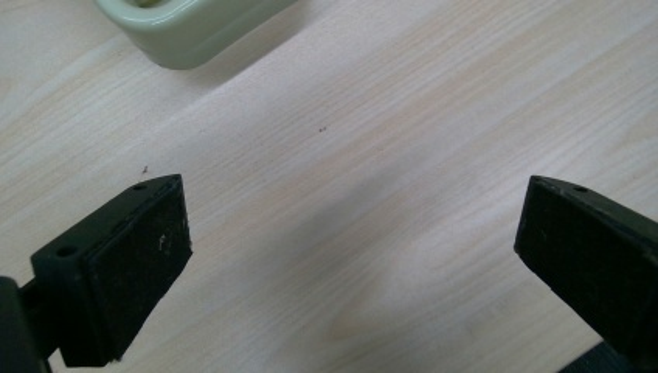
Which is more close to camera, the spot at pixel [117, 347] or the tray located at [187, 31]?
1) the spot at pixel [117, 347] 2) the tray located at [187, 31]
1)
what depth is the spot at pixel [564, 167] at
1) 6.0 inches 2) 3.1 inches
1)
Say how far the tray located at [187, 31] is from the spot at pixel [564, 167].
1) 10.6 inches 2) 6.6 inches 3) 4.1 inches
2)
please estimate depth for the spot at pixel [573, 143]
1) 2.7 inches 2) 6.0 inches
2)
What is the distance between the spot at pixel [573, 143] and the spot at pixel [486, 159], measured point to point?
1) 1.1 inches 2) 1.6 inches 3) 2.5 inches
2)
